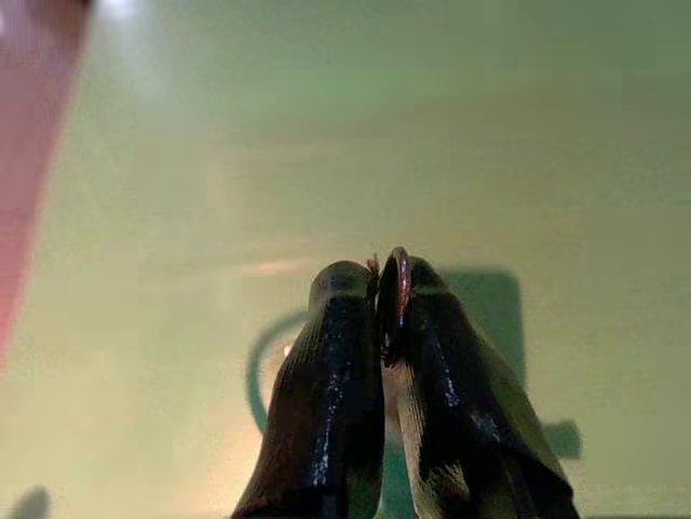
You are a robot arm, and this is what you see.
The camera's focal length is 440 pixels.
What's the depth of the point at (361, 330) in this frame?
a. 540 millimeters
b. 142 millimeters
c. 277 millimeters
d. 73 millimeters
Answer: d
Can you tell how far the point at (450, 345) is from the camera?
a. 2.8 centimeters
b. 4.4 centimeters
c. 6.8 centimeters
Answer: c
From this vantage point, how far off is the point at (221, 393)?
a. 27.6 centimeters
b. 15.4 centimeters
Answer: b
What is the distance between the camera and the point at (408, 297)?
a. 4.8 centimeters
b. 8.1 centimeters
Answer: b
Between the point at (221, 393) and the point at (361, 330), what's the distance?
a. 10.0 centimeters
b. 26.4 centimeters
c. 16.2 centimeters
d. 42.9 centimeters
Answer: a
